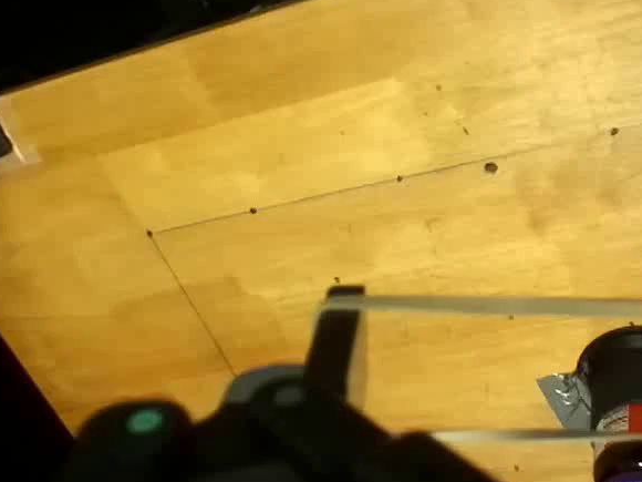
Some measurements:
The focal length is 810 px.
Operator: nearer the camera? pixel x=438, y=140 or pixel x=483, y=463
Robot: Pretty sure it's pixel x=438, y=140.
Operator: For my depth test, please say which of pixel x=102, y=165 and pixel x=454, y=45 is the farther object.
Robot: I think pixel x=102, y=165.
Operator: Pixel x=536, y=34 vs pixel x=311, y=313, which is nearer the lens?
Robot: The nearer one is pixel x=536, y=34.
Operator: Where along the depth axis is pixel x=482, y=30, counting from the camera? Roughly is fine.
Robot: That's 514 mm.
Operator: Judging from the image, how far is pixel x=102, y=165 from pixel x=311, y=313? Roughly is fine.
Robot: approx 207 mm
